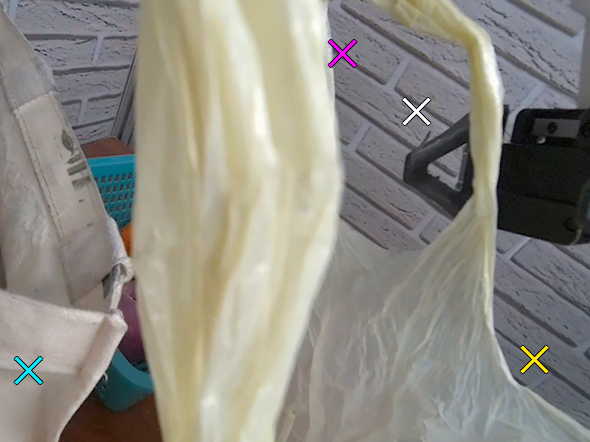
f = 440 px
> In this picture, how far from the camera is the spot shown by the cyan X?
Approx. 162 millimeters
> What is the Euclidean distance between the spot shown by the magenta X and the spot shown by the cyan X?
Approx. 616 millimeters
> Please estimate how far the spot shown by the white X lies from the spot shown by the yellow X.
Approx. 390 millimeters
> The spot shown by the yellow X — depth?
Approx. 745 millimeters
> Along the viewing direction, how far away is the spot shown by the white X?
Approx. 683 millimeters
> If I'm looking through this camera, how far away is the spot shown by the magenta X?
Approx. 687 millimeters
